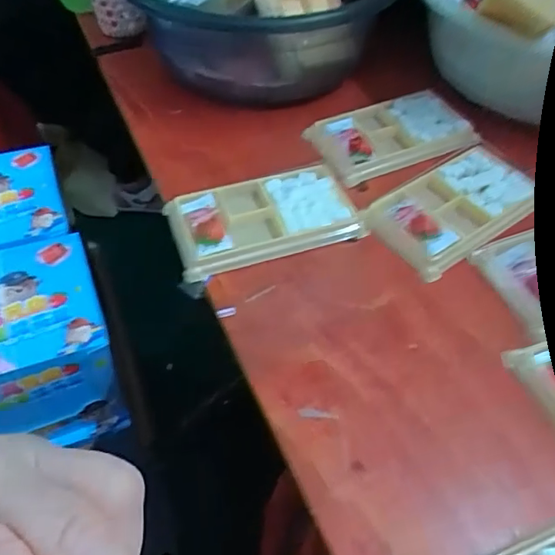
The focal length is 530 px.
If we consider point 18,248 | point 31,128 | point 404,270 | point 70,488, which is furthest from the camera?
point 31,128

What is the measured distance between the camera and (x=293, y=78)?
0.49 m

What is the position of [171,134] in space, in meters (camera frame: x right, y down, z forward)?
(-0.093, -0.125, 0.464)

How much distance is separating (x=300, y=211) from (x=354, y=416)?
164mm

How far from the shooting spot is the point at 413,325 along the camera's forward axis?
0.35 m

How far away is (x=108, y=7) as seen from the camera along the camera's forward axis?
0.55 metres

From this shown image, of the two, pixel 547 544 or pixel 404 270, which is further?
pixel 404 270

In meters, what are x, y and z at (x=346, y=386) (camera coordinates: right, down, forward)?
(0.042, 0.067, 0.325)

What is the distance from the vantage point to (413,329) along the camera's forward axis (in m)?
0.35

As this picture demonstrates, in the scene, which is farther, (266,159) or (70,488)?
(266,159)

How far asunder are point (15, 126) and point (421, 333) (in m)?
1.02

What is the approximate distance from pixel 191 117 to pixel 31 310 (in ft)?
0.79

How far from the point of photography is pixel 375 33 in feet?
1.60

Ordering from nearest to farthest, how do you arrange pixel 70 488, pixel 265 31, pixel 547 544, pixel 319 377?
pixel 70 488 → pixel 547 544 → pixel 319 377 → pixel 265 31

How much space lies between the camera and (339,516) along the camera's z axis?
280 millimetres

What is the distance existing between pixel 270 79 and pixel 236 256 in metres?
0.20

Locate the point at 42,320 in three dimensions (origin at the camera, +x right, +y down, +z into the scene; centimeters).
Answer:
(-22.3, 4.1, 50.3)

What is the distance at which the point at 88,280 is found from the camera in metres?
0.54

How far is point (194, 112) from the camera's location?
0.48 m

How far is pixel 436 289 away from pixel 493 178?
122 mm

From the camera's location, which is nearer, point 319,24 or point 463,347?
point 463,347

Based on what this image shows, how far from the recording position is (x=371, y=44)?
0.49 m

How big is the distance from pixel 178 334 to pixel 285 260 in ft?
2.40
